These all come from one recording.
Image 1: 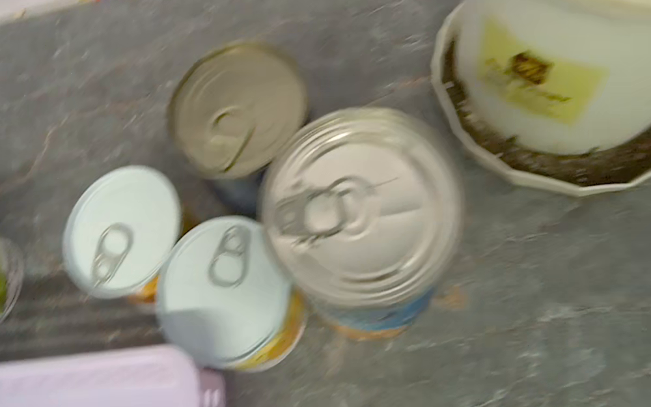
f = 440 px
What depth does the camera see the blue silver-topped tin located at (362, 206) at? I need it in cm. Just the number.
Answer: 19.1
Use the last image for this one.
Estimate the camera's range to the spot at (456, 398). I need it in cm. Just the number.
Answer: 25.8
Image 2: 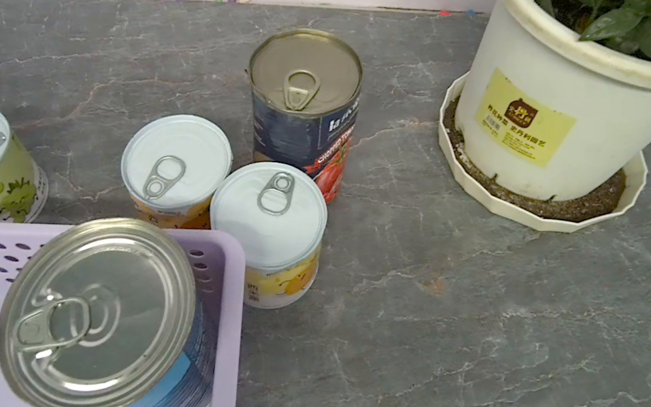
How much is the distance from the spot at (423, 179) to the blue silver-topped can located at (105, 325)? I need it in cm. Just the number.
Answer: 27.6
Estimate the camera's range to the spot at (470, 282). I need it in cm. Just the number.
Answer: 33.6
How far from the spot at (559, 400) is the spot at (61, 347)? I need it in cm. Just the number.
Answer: 29.6
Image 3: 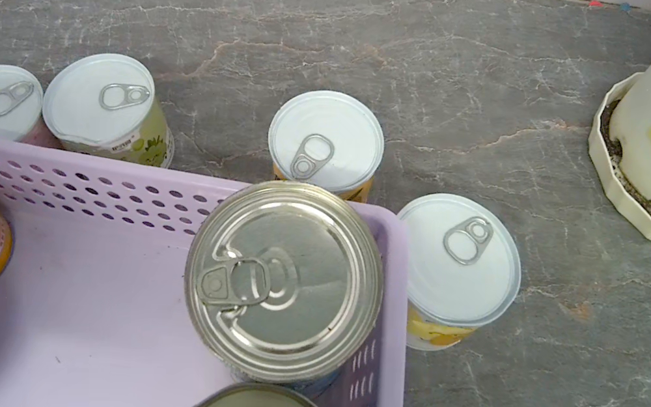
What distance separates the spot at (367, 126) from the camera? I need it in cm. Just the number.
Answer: 29.4
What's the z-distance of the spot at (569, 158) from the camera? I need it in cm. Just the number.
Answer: 37.6
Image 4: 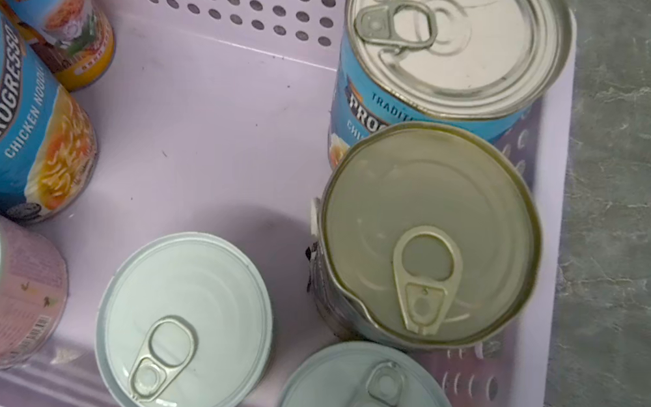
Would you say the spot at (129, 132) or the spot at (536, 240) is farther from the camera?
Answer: spot at (129, 132)
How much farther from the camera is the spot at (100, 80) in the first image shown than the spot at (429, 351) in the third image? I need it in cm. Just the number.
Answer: 7.7
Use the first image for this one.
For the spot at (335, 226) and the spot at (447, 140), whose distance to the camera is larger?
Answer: spot at (447, 140)
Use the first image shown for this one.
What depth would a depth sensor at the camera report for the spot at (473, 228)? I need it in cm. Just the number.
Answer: 29.1
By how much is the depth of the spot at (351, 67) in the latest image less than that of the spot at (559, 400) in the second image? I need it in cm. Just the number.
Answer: 12.3
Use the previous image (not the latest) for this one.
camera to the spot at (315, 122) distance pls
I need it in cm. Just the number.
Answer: 29.3
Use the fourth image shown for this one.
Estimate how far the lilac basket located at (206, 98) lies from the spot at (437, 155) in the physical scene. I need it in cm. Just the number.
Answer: 17.2
